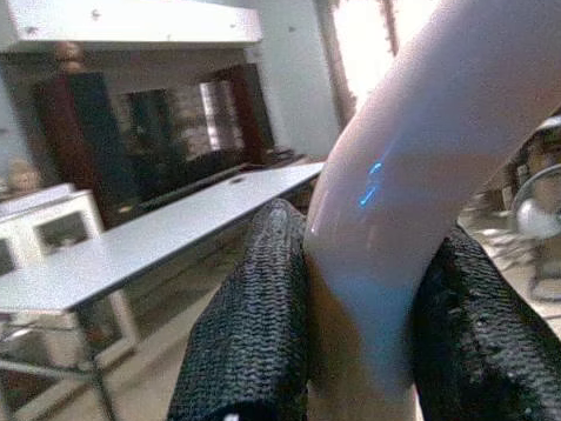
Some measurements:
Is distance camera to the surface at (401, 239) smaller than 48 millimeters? no
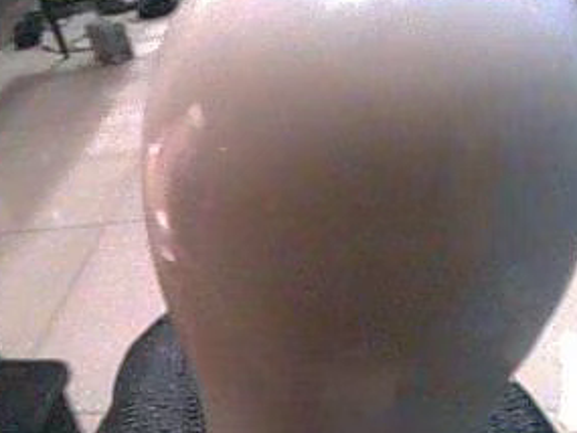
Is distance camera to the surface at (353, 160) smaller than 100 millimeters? yes
